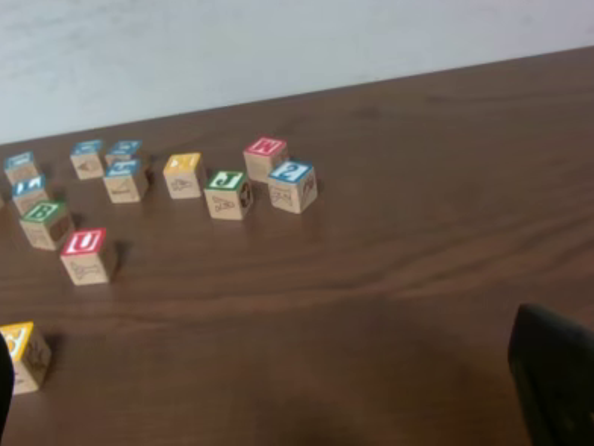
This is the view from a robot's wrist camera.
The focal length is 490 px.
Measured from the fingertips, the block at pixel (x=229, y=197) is 12.2 in away.
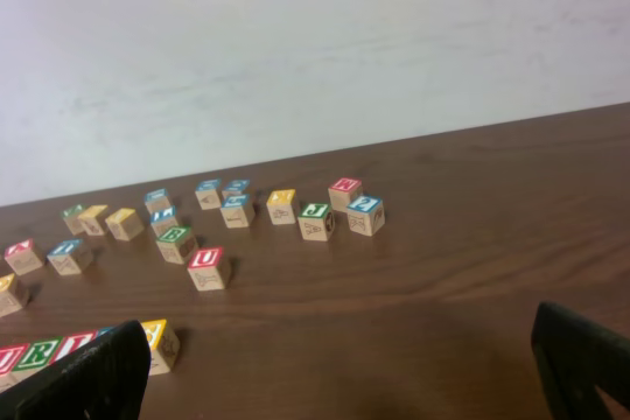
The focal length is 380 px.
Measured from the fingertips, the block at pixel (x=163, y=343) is 10.0 in away.
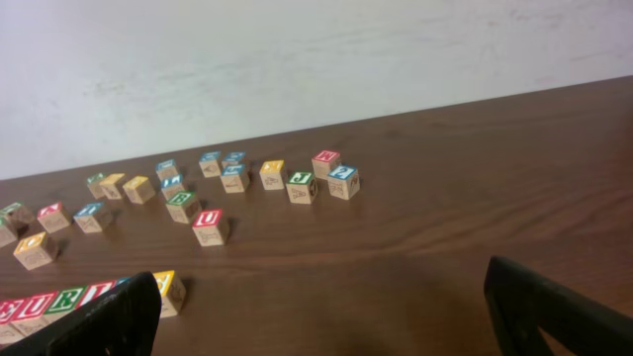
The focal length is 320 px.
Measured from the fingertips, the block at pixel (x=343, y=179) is 11.9 in away.
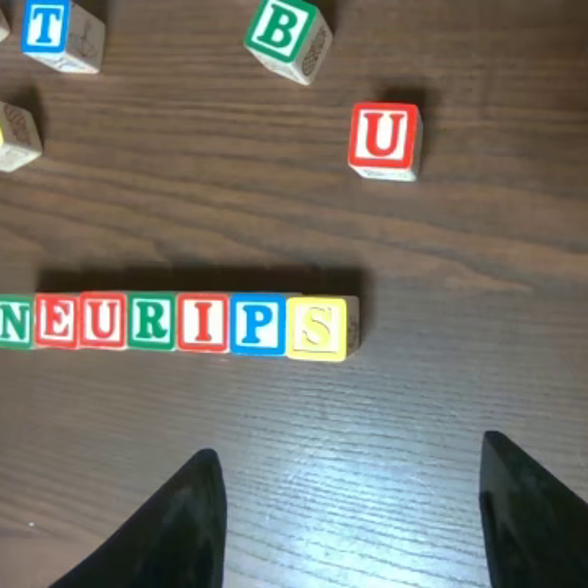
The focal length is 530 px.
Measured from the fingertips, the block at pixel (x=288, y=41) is 8.9 in away.
